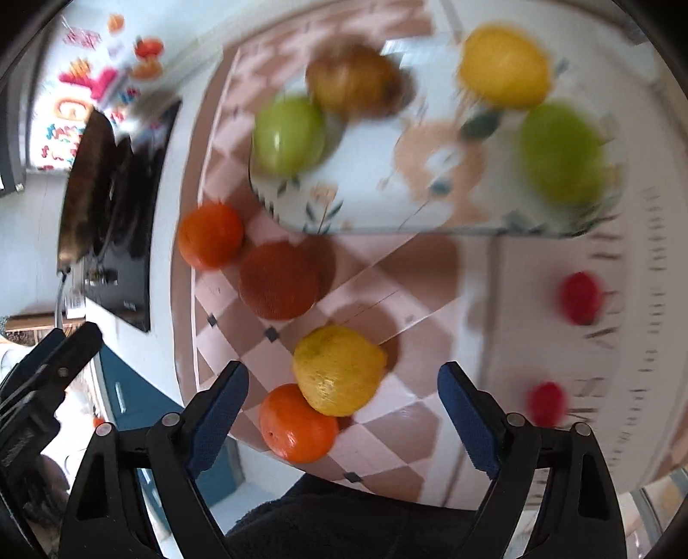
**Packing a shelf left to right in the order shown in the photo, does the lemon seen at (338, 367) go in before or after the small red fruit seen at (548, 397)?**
Before.

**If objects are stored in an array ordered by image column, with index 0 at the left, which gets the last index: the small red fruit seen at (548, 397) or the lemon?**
The small red fruit.

